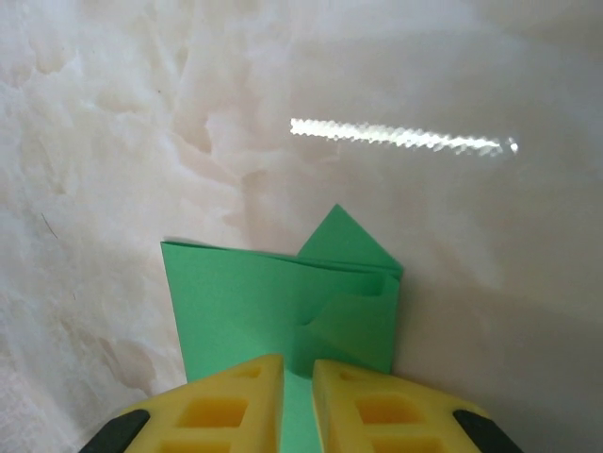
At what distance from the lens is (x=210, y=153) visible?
0.091 metres

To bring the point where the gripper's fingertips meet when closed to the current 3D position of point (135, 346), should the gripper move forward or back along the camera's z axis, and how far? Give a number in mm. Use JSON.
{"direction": "forward", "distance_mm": 51}

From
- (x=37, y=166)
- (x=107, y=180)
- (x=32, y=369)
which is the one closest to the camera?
(x=107, y=180)

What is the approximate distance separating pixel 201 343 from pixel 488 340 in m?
0.082

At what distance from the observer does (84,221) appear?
139 mm

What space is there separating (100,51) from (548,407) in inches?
5.34

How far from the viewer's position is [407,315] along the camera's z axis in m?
0.074

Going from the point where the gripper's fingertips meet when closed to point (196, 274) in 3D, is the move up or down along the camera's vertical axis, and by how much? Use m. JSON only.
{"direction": "up", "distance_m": 0.023}

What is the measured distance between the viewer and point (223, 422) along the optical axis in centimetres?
7.2

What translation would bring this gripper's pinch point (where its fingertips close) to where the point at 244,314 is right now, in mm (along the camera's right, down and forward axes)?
(-16, -13, 6)

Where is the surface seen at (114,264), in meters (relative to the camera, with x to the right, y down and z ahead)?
(-0.069, 0.013, 0.135)

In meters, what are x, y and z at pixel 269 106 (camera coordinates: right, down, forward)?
(-0.007, -0.026, 0.078)

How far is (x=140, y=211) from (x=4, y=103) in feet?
0.298

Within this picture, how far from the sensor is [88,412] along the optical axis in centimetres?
19.7

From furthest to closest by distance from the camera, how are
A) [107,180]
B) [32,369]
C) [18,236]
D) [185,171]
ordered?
[32,369], [18,236], [107,180], [185,171]

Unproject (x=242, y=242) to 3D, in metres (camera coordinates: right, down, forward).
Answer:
(-0.015, 0.003, 0.094)

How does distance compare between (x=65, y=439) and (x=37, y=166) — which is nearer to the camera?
(x=37, y=166)

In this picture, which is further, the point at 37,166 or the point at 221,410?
the point at 37,166

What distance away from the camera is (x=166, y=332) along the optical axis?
128 millimetres

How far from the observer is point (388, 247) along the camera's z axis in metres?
0.072

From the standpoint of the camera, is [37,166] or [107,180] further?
[37,166]

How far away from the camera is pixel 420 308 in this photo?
72 mm

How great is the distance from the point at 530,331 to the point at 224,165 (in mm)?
72

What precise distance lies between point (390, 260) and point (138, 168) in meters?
0.080

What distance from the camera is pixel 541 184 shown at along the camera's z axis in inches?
2.16

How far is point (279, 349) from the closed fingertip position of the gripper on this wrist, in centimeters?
0.8
